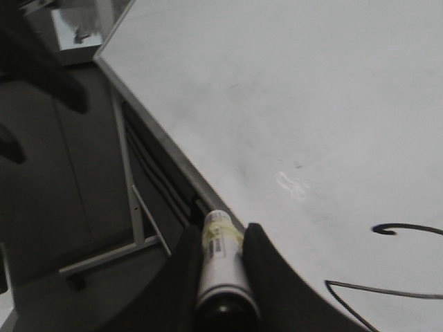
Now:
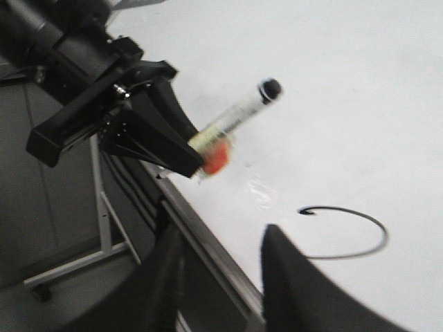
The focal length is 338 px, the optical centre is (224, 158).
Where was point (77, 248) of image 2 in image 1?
[110, 239]
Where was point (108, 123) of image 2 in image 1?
moved
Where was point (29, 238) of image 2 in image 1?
[63, 229]
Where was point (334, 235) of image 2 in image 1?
[421, 263]
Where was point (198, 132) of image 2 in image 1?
moved
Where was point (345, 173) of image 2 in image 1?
[436, 181]
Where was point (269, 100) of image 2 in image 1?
moved
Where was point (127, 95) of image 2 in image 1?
moved
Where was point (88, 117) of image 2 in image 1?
moved
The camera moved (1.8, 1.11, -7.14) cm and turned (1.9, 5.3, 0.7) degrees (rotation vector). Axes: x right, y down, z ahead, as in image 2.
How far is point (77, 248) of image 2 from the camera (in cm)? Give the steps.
Match in image 1: (110, 239)
Lens distortion: small
Without the rotation = (110, 239) rotated by (-1.9, -5.3, -0.7) degrees = (74, 256)
Disparity in y = 256 - 248 = 8 px, too small to triangulate
Estimated depth: about 130.2 cm
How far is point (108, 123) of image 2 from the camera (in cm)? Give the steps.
Match in image 1: it moved, so can't triangulate
Estimated depth: about 24.3 cm
